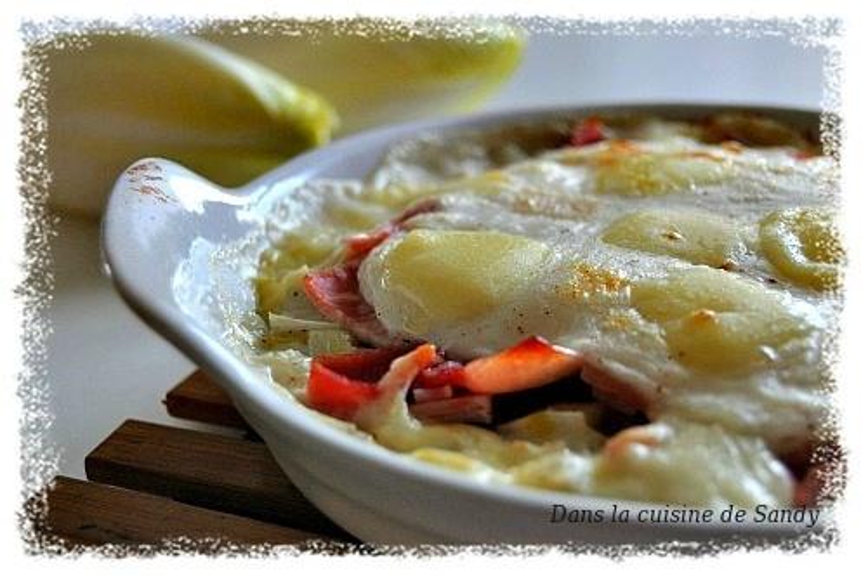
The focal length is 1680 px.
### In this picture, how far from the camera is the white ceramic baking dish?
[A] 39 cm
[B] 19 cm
[A]

